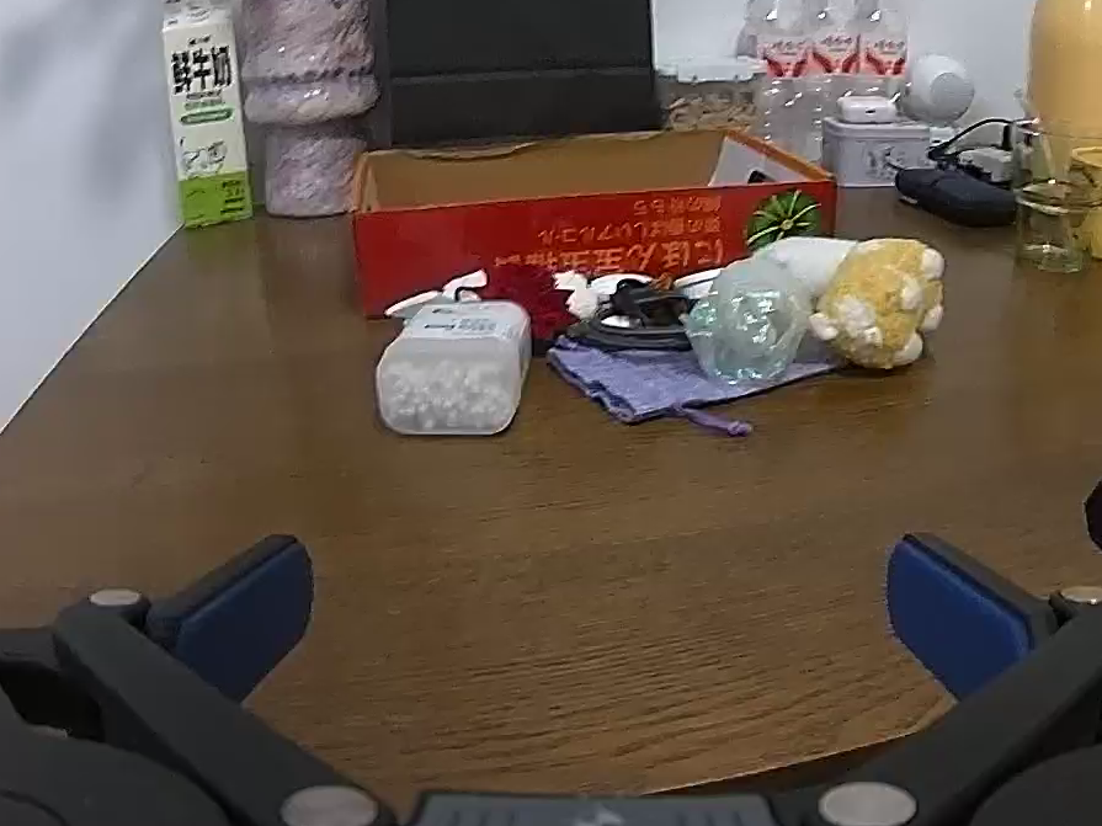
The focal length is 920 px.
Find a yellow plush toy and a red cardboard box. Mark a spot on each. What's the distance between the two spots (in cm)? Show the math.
Yellow plush toy: at (887, 294), depth ≈ 46.3 cm
Red cardboard box: at (647, 200), depth ≈ 59.7 cm
Difference in the image plane ≈ 13.6 cm
Depth difference = 59.7 − 46.3 = 13.4 cm
Straight-line distance = √(difference in the image plane² + depth difference²) = √(13.6² + 13.4²) = 19.1 cm
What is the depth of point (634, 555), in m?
0.34
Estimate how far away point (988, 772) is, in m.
0.06
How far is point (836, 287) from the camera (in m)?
0.48
